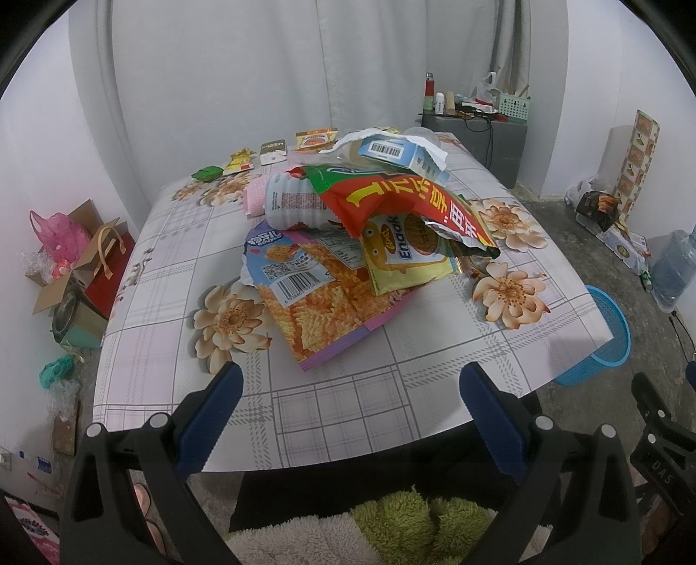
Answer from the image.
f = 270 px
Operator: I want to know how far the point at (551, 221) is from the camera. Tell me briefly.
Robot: About 101.7 centimeters from the camera.
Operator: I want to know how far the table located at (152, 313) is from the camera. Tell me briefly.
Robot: About 25.6 centimeters from the camera.
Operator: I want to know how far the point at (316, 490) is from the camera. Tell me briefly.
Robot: About 15.9 centimeters from the camera.
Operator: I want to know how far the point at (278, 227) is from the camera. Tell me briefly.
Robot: About 27.8 centimeters from the camera.
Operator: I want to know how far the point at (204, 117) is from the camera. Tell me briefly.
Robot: About 78.3 centimeters from the camera.
